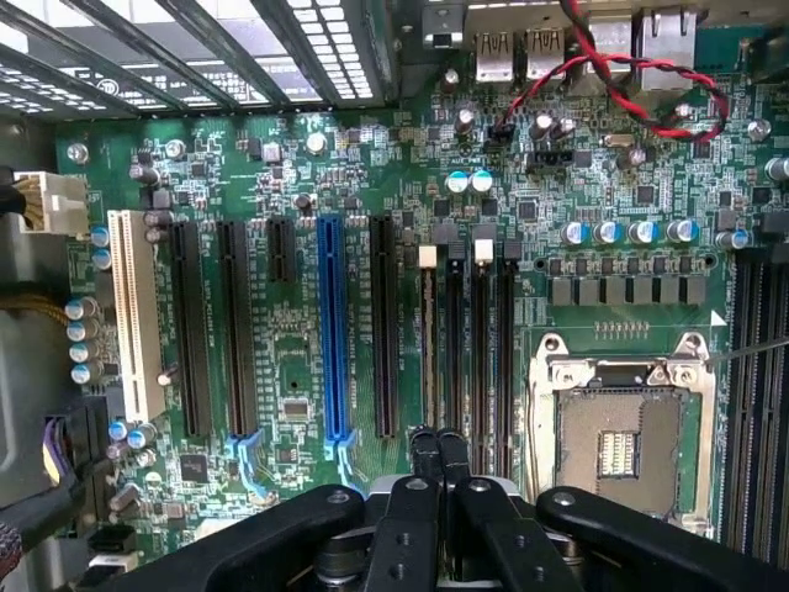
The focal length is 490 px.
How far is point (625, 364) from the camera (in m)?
0.20
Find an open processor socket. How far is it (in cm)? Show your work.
Pixel: (623, 432)
Edge pixels: (527, 423), (713, 433)
Size in the image = √((713 − 527)² + (433 − 423)²) = 186 px
True size ≈ 7.7 cm
Distance = focal length × true size ÷ size in the image = 490 × 7.7 ÷ 186 = 20.3 cm
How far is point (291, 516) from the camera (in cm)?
9.4
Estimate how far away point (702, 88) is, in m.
0.18
